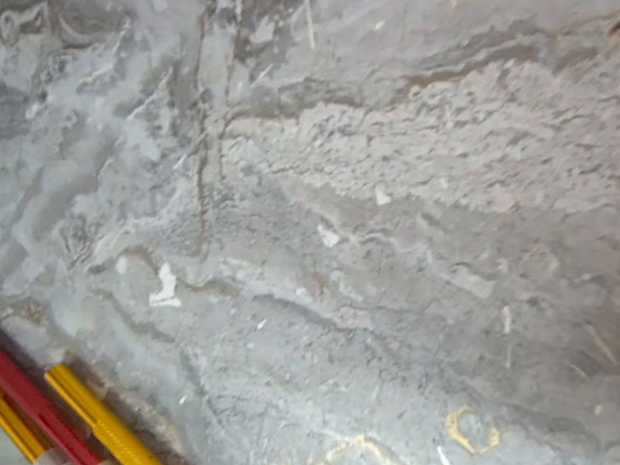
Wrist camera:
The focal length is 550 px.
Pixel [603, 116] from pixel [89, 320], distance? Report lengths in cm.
~17.9 cm.
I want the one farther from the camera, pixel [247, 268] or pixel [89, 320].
Pixel [89, 320].
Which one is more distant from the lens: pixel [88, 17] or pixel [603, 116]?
Pixel [88, 17].
